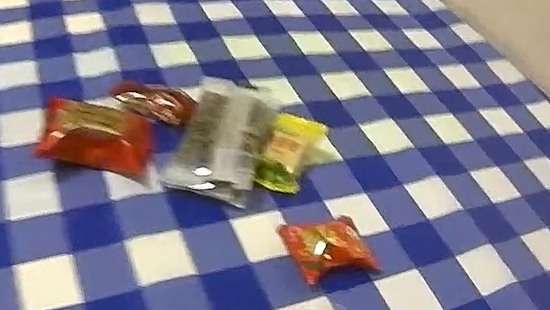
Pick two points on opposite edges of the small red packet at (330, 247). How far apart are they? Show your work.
True span ~ 3.7 cm
Opposite edges: (290, 257), (362, 240)
Span in pixels = sqrt((362 - 290)**2 + (257 - 240)**2) = 74 px
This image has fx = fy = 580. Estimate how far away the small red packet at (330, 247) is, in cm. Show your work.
Distance from the camera = focal length * true span / span in pixels = 580 * 3.7 / 74 = 29.0 cm
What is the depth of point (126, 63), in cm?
36.0
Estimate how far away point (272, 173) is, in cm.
31.5
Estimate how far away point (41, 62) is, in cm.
34.5
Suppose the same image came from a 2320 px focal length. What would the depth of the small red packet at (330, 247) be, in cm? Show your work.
Distance from the camera = focal length * true span / span in pixels = 2320 * 3.7 / 74 = 116.0 cm
